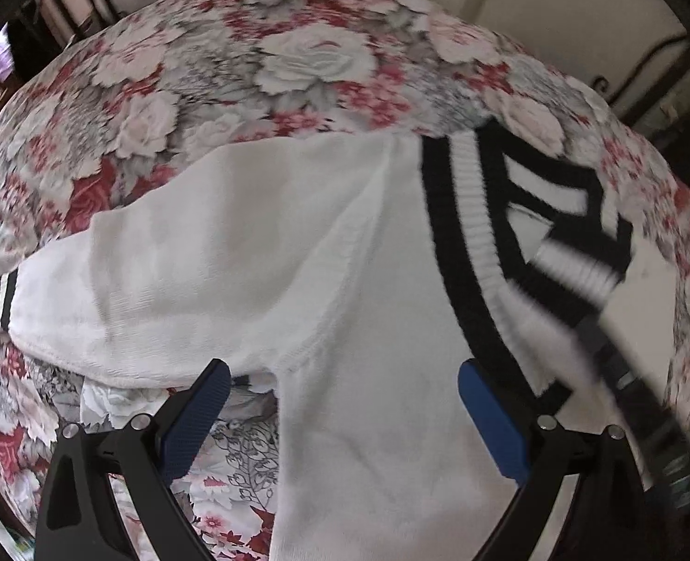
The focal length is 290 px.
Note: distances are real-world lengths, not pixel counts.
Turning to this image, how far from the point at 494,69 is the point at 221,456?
1.256ft

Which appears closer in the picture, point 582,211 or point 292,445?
point 292,445

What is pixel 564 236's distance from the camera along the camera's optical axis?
4.93 inches

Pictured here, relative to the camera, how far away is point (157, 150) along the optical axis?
16.6 centimetres

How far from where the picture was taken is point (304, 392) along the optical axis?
153mm

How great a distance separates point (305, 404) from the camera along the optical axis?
152mm

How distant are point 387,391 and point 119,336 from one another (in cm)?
18.6

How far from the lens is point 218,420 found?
15.2 centimetres

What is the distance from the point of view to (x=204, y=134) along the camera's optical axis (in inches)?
6.78

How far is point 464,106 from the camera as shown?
7.17 inches

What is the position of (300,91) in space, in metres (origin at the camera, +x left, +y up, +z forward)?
(0.035, 0.150, 0.188)

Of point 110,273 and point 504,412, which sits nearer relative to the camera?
point 504,412

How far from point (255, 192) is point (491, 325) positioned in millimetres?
176

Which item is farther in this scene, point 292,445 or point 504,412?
point 292,445

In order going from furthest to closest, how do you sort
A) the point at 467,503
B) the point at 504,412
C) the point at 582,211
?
the point at 582,211, the point at 467,503, the point at 504,412

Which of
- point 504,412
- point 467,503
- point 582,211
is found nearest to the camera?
point 504,412

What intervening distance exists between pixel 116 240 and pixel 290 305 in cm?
14.5

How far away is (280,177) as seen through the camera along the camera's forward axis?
0.565 feet

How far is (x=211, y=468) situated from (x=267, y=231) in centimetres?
16.1

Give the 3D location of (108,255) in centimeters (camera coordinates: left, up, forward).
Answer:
(17.6, 1.9, 15.7)

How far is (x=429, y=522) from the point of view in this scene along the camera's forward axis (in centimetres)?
13.4

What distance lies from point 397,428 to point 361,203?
0.140m

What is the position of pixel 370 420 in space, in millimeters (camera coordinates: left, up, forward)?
(-15, -83, 155)
